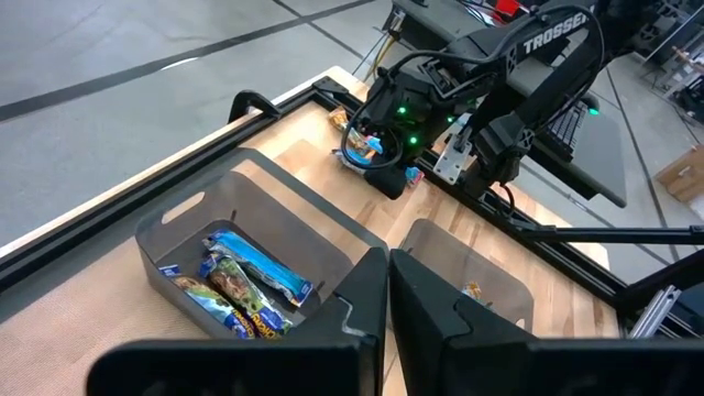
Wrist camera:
- Is the distance from the camera to the spot at pixel (x=636, y=102) greater than the distance to the spot at pixel (x=32, y=73)? Write 1 for yes and 0 for no.
- 1
- Is the distance from the camera to the spot at pixel (x=640, y=146) greater than the distance to the spot at pixel (x=184, y=79)? Write 1 for yes and 0 for no.
- 1
- Is the distance from the camera to the spot at pixel (x=67, y=260) greater than the distance to the spot at pixel (x=490, y=132)? Write 1 for yes and 0 for no.
- 0
- Estimate depth: the spot at pixel (x=110, y=275). Reply in plain English.
- Close to 37 cm.
